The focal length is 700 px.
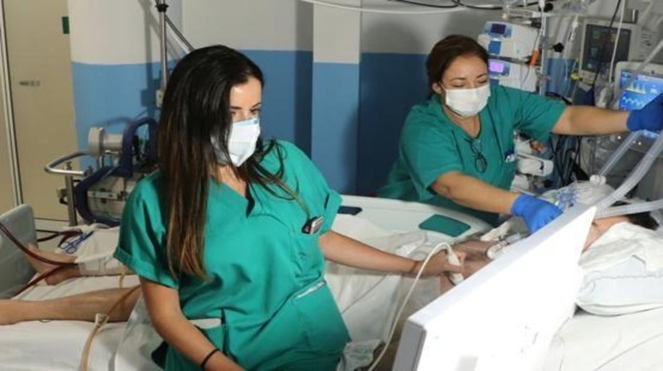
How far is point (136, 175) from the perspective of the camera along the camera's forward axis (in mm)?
2377

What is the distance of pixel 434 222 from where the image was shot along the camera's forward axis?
2197mm

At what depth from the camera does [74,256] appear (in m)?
2.15

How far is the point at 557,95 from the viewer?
9.20ft

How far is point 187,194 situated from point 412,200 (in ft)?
3.47

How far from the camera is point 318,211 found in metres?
1.57

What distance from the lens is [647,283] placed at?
1.53m

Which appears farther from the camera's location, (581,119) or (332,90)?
(332,90)

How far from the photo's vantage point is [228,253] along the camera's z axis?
4.48 feet

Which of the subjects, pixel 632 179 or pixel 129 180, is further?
pixel 129 180

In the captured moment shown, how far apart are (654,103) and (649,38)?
597mm

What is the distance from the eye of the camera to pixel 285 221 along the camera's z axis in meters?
1.45

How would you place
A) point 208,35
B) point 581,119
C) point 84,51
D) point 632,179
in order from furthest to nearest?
point 208,35 > point 84,51 > point 581,119 > point 632,179

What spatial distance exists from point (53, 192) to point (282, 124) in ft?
4.59

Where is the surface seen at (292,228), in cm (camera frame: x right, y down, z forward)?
(-8, 9, 146)

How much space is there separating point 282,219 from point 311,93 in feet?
7.62

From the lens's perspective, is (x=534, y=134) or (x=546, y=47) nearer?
(x=534, y=134)

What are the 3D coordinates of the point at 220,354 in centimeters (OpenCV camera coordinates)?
(-22, 33, 136)

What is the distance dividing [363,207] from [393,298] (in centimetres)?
55

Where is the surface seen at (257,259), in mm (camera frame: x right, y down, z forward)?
(-149, 147, 1405)

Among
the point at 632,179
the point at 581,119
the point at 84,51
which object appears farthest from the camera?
the point at 84,51

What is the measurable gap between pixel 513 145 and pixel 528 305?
157 centimetres

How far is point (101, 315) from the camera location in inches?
71.3
